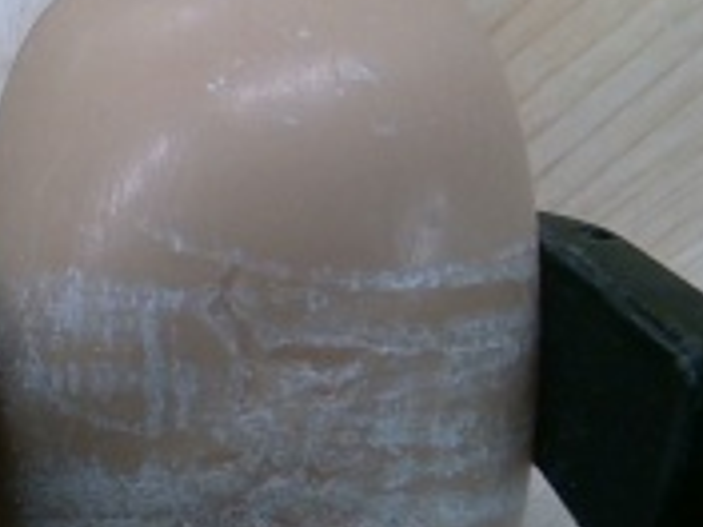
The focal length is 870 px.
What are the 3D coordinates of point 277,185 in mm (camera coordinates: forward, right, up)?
(68, -6, 6)

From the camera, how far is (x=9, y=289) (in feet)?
0.23

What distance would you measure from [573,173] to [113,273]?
8.7 cm

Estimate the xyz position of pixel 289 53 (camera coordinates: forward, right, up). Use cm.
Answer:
(7.0, -0.5, 1.7)

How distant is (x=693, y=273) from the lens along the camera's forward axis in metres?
0.14

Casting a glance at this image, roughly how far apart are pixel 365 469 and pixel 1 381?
3.2cm

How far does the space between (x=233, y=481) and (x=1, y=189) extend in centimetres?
3.2

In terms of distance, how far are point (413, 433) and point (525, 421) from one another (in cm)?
1.5

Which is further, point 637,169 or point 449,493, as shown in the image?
point 637,169

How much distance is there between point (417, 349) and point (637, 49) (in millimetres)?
80

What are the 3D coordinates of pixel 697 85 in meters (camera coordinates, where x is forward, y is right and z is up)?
(0.137, 0.048, 0.026)

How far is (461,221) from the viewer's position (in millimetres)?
75

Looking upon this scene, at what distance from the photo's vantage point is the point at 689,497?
7.5 cm

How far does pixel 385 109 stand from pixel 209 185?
0.051ft

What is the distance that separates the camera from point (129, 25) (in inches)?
2.75

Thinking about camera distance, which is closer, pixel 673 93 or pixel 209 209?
pixel 209 209

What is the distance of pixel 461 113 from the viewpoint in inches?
2.99

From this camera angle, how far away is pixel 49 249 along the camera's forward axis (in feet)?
0.22

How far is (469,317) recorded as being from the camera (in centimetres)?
7.5

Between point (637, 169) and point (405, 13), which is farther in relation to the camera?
point (637, 169)

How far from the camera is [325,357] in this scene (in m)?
0.07
